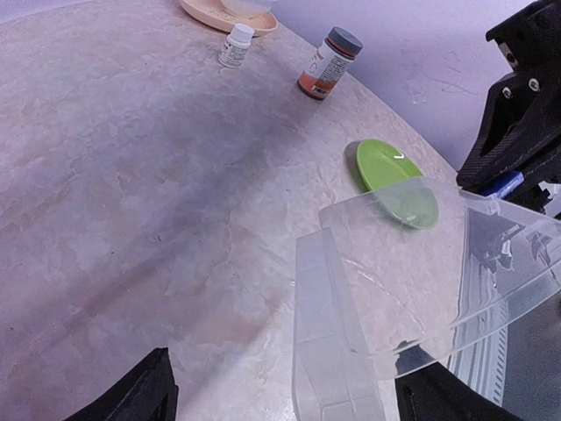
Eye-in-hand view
Question: Which arrow key, left or right, moves a cursor on this image from the lid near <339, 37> toward the small white bottle near <238, 41>?
Answer: left

Question: If the small white bottle near <238, 41> were moved farther out on its current side of the gripper, which way would it go in the image, left or right?
Answer: left

